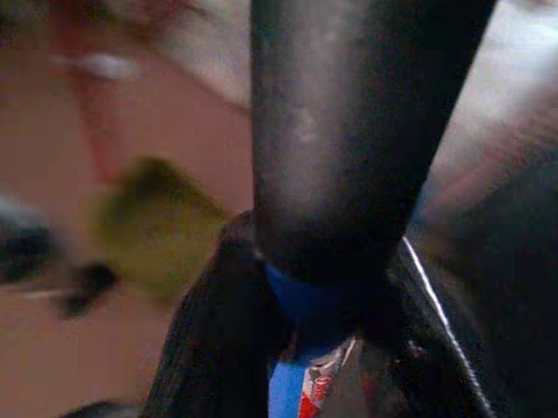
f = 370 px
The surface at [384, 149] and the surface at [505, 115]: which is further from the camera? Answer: the surface at [505, 115]
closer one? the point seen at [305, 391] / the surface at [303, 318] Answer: the surface at [303, 318]
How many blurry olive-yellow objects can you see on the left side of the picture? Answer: Just one
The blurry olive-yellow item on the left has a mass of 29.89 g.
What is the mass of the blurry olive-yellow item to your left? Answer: The olive-yellow item has a mass of 29.89 g.
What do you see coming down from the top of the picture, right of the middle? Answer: It is a thick, smooth, black rounded shaft that narrows toward its lower end.
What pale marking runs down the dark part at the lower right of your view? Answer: Line
